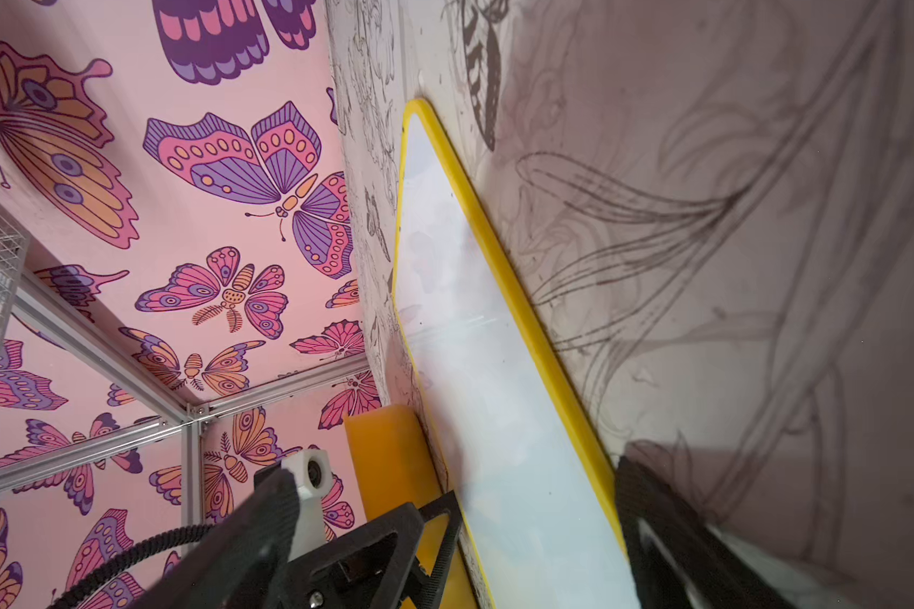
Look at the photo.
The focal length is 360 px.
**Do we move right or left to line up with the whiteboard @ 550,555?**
right

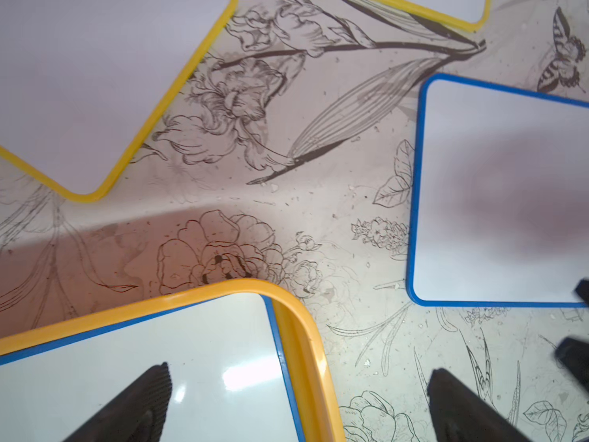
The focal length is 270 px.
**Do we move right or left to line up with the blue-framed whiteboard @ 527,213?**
right

